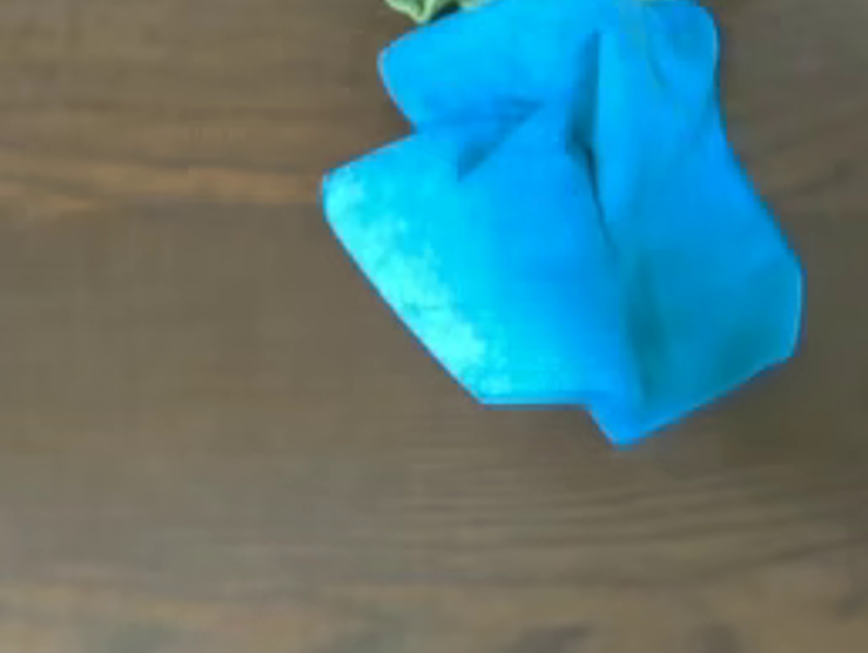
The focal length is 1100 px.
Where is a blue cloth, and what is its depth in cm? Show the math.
Position in the image: (556, 230)
Opposite edges: (478, 10), (640, 434)
Apparent span = √((640 - 478)² + (434 - 10)²) = 454 px
True span ≈ 18.7 cm
Depth = focal length × true span / apparent span = 1100 × 18.7 / 454 = 45.3 cm
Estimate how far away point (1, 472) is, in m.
0.431
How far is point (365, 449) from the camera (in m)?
0.440
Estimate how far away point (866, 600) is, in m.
0.424
